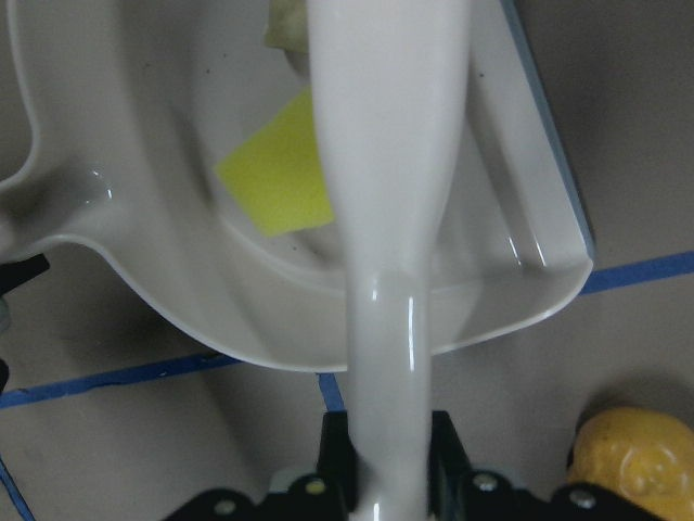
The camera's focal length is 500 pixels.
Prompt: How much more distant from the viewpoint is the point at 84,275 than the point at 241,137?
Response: Depth difference is 4.7 centimeters.

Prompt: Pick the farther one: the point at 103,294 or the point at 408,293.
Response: That would be the point at 103,294.

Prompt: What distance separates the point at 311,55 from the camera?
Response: Somewhere near 13.1 centimeters.

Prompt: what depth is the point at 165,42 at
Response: I'd estimate 20.7 centimeters.

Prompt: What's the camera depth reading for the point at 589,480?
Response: Depth: 22.1 centimeters.

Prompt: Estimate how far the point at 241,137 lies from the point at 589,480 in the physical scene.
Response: 21.6 centimeters

